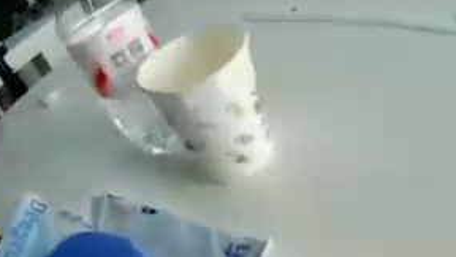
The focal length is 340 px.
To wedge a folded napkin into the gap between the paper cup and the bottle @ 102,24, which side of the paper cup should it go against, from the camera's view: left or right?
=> left
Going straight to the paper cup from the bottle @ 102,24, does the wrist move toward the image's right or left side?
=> right
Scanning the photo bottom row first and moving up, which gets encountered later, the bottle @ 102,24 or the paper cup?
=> the bottle
